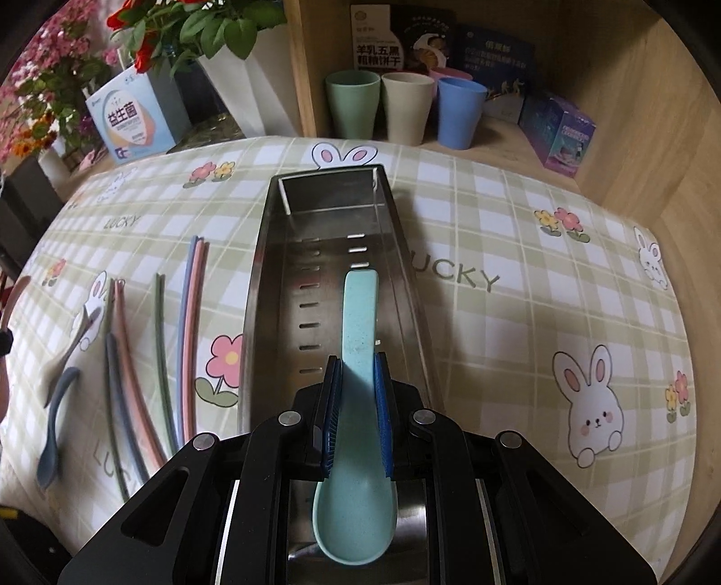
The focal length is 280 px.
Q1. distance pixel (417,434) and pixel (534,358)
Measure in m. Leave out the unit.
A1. 0.143

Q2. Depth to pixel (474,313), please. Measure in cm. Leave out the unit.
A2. 18.7

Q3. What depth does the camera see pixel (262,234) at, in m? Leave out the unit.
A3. 0.180

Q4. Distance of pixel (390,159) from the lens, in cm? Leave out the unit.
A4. 28.5

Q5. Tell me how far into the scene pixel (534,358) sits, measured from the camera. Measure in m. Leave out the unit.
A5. 0.166

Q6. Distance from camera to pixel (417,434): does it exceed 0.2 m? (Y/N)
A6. N

